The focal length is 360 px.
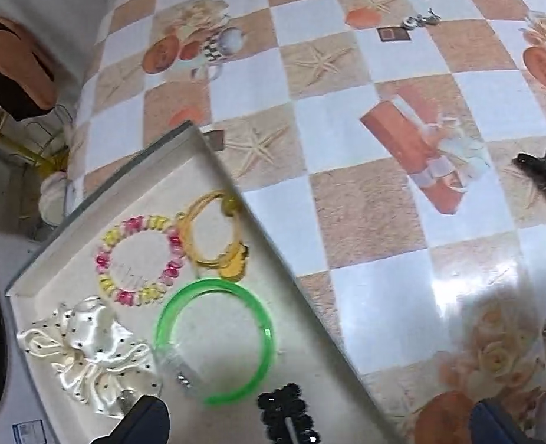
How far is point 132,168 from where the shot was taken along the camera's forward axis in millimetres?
245

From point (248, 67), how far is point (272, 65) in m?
0.020

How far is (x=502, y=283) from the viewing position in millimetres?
192

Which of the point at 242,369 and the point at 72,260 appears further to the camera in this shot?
the point at 72,260

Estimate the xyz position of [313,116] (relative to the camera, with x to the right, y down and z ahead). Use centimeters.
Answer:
(2.8, -7.9, 26.1)

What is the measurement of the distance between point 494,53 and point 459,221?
167mm

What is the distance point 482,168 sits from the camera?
0.718 ft

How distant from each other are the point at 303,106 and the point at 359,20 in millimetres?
110

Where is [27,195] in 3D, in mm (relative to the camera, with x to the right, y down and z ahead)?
(-921, -149, 1143)

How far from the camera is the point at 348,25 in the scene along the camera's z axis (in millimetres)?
286

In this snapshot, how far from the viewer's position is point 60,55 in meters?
0.711

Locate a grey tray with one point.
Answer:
[315,331]

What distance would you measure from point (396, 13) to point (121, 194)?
278 millimetres

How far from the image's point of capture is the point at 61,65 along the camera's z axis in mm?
742

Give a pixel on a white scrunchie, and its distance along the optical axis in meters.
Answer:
(89,357), 0.199 meters

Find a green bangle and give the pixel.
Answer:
(213, 339)

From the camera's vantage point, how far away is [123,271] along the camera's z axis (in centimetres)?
25.0

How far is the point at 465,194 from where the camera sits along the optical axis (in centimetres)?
21.6

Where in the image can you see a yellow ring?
(210, 238)

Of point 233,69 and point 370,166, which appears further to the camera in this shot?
point 233,69

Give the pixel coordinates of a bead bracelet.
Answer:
(138,270)
